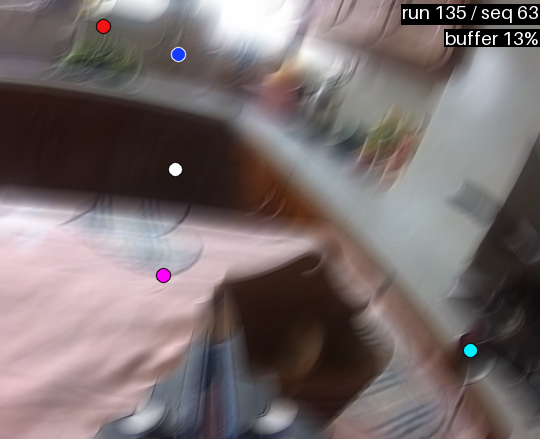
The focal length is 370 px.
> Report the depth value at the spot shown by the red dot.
1.41 metres
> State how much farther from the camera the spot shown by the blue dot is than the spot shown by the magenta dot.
1.03 metres
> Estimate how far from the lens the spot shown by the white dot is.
1.39 metres
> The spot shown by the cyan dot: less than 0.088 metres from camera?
no
